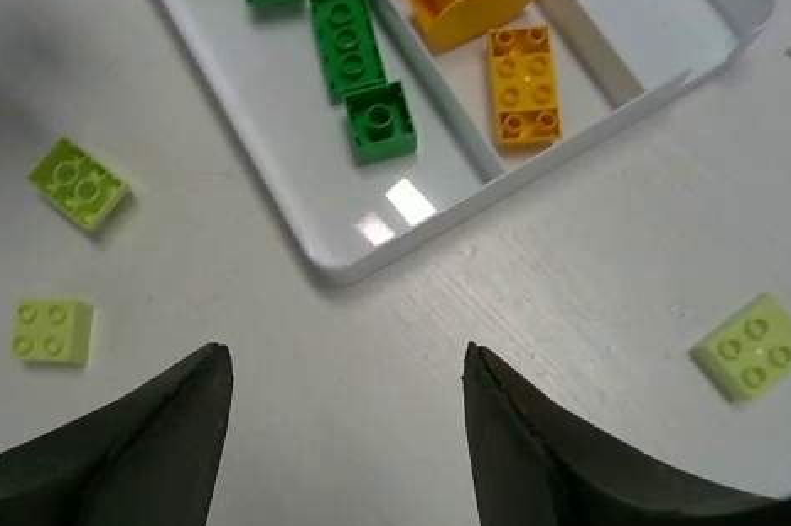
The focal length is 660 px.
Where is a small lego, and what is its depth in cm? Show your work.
Location: (758, 346)
Edges: (728, 319), (776, 380)
Size in the image = √((776 - 728)² + (380 - 319)²) = 78 px
Real size ≈ 3.4 cm
Depth = focal length · real size / size in the image = 660 · 3.4 / 78 = 28.8 cm
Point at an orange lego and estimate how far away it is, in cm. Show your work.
Location: (521, 58)
Edges: (490, 89), (556, 84)
Size in the image = √((556 - 490)² + (89 - 84)²) = 66 px
Real size ≈ 3.3 cm
Depth = focal length · real size / size in the image = 660 · 3.3 / 66 = 33.0 cm
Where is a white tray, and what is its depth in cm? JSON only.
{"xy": [653, 4], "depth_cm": 36.0}
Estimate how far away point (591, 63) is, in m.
0.349
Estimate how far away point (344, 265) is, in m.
0.312
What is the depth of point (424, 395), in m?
0.329
